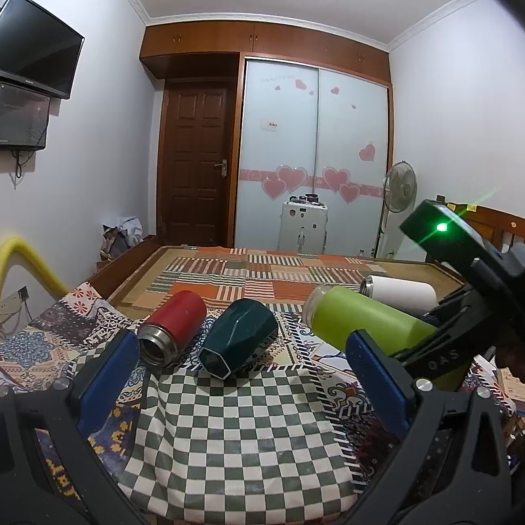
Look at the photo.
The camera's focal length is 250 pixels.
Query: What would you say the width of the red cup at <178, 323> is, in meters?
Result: The red cup at <178, 323>: about 0.058 meters.
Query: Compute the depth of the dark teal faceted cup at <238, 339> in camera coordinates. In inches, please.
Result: The dark teal faceted cup at <238, 339> sits about 9.9 inches away.
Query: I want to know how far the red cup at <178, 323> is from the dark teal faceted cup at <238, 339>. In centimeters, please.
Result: Straight line: 7.9 centimeters.
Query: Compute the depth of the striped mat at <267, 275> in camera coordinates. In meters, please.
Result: Looks like 1.101 meters.
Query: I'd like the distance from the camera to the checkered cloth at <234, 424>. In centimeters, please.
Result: 19.8 centimeters from the camera.
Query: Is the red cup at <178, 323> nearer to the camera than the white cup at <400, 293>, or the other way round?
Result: The red cup, by the look of it.
